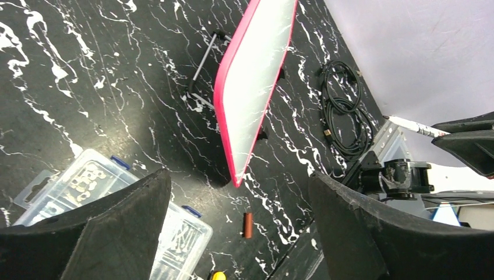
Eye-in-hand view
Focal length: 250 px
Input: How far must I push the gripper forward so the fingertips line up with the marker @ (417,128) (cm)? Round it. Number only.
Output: 10
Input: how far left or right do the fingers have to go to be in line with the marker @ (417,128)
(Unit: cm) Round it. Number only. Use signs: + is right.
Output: 19
